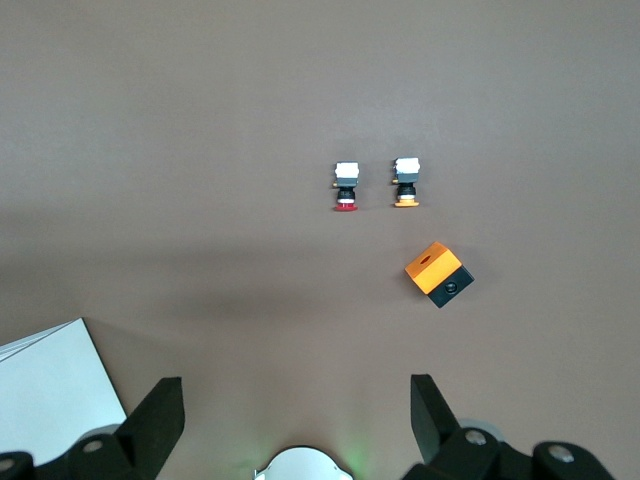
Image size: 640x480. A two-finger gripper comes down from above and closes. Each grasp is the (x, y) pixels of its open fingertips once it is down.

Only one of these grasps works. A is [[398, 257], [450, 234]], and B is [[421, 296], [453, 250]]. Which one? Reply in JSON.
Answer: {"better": "B", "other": "slips"}

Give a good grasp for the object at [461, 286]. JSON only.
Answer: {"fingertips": [[417, 293], [460, 256]]}

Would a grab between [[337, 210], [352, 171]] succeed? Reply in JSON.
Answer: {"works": false, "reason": "finger_hits_object"}

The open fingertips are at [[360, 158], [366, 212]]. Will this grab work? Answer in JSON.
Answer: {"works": false, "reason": "slips"}

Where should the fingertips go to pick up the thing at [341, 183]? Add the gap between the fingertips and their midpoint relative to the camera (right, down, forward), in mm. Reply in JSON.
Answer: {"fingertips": [[330, 187], [362, 187]], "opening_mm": 52, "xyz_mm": [40, -89, 639]}

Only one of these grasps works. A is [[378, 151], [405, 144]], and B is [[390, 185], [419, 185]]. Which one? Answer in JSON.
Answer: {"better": "B", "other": "misses"}

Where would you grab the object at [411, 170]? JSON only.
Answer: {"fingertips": [[388, 182], [421, 181]]}

